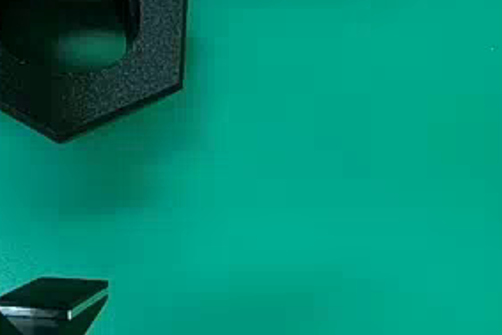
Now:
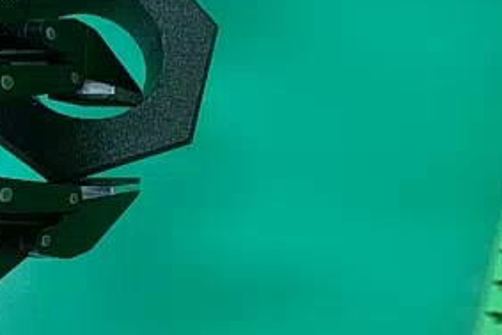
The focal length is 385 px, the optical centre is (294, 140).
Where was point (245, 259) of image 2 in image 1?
[367, 280]
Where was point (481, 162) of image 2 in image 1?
out of view
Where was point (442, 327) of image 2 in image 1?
out of view
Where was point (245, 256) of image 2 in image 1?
[366, 276]
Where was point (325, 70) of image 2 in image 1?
[414, 38]
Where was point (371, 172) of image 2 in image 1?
[490, 148]
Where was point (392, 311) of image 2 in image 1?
out of view
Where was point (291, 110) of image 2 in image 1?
[386, 92]
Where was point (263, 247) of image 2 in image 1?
[385, 261]
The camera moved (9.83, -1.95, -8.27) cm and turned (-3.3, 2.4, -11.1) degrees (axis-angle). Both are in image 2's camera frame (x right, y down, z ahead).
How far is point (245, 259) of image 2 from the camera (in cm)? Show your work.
Match in image 1: (367, 280)
Lens distortion: small
Corrected for the turn = (367, 280) rotated by (3.3, -2.4, 11.1) degrees = (324, 264)
Disparity in x = 324 - 245 = 79 px
Pixels from centre = 324 - 294 = 30 px
Depth = (focal length * move right - pixels from centre * move ahead) / disparity = (385 * 9.83 - 30 * (-8.27)) / 79 = (3784.55 - (-248.1)) / 79 = 4032.65 / 79 = 51.0 cm
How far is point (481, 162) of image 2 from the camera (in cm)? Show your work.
Match in image 1: out of view, so can't triangulate
Estimated depth ~ 57.4 cm
